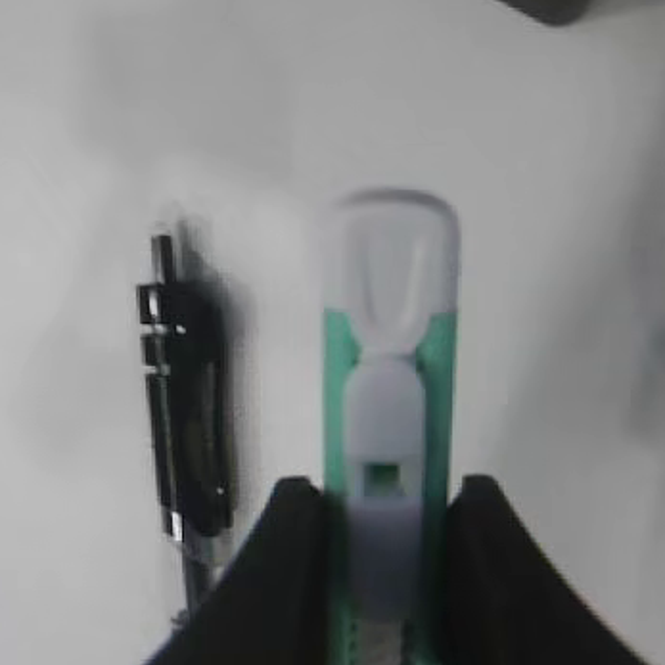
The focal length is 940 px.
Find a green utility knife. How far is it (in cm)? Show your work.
Location: (391, 238)
Edges: (330, 496), (445, 496)
Span in pixels = 445 - 330 = 115 px
Actual span ≈ 1.3 cm
Distance from the camera = focal length × actual span / span in pixels = 940 × 1.3 / 115 = 10.6 cm
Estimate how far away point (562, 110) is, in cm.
16.9
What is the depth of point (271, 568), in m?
0.092
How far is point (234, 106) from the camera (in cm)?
17.5
